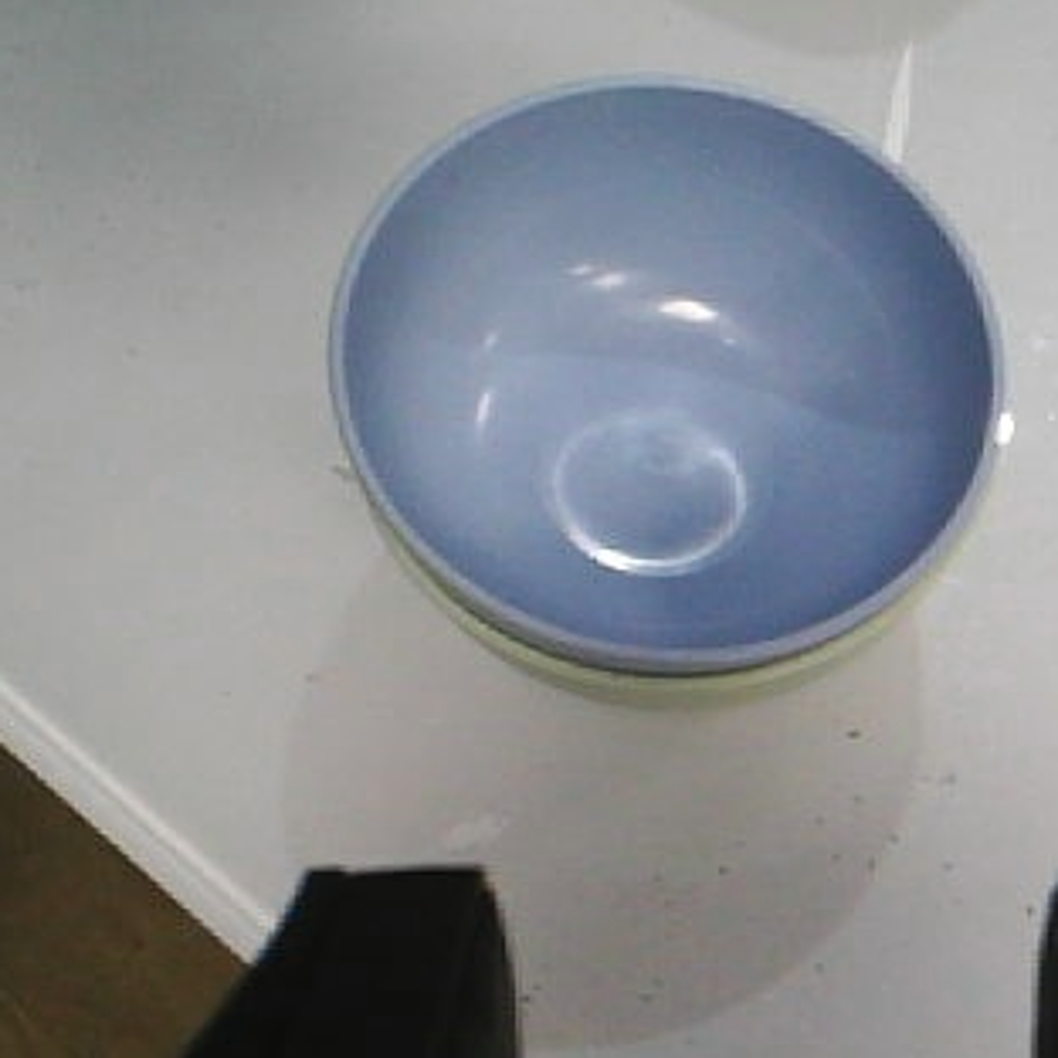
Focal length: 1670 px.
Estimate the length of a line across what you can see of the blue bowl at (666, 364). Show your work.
Physical span ~ 13.2 cm
Opposite edges: (334, 378), (998, 378)
Span in the image = 998 - 334 = 664 px
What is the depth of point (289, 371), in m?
0.413
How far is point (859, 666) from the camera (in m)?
0.379
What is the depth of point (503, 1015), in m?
0.114
